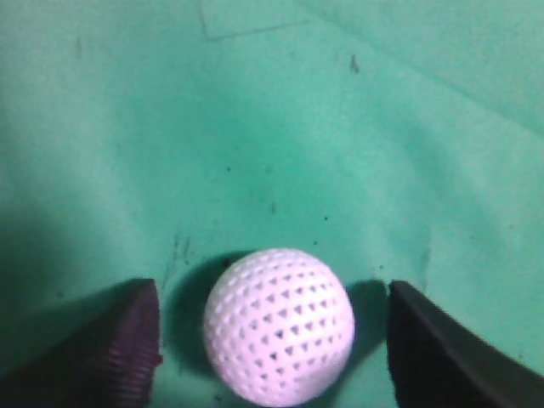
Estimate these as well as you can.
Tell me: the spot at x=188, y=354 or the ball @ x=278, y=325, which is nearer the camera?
ball @ x=278, y=325
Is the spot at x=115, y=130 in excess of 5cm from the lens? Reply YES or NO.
YES
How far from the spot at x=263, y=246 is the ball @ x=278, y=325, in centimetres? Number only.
3.2
